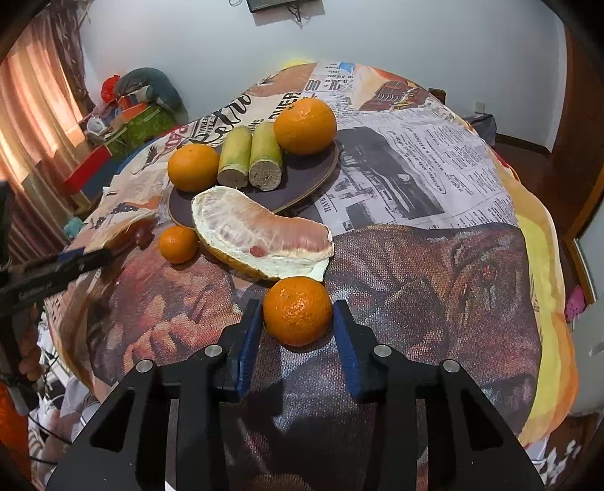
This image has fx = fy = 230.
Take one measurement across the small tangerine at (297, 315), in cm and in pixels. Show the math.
Physical size ~ 3.7 cm
Edge pixels: (296, 276), (299, 347)
Size in pixels = sqrt((299 - 296)**2 + (347 - 276)**2) = 71 px
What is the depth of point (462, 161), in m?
0.215
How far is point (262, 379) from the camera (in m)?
0.111
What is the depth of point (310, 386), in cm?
10.5
